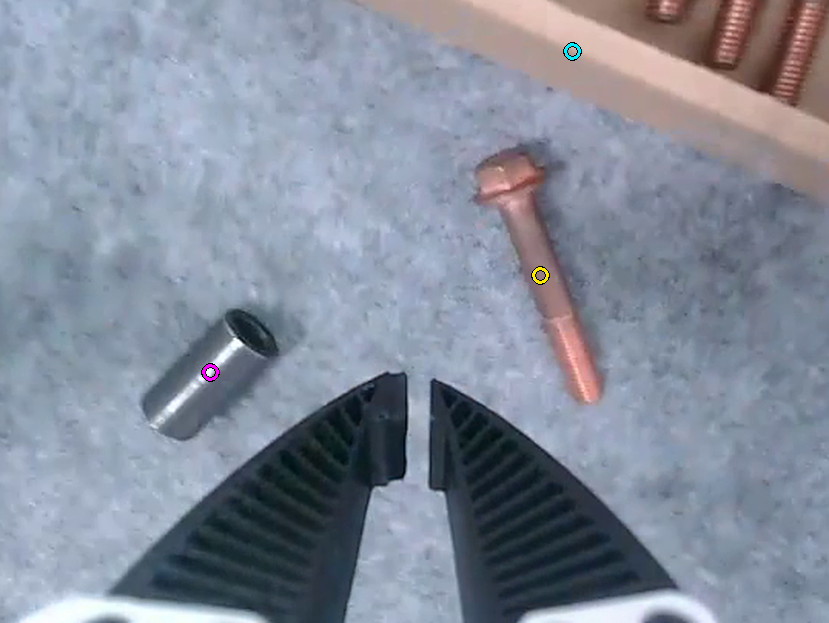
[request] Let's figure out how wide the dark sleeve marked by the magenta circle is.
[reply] 1.7 centimetres
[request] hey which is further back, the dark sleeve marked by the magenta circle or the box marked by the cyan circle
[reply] the dark sleeve
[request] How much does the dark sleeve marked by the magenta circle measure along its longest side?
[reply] 3.8 centimetres
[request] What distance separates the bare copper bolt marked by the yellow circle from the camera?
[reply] 18.6 centimetres
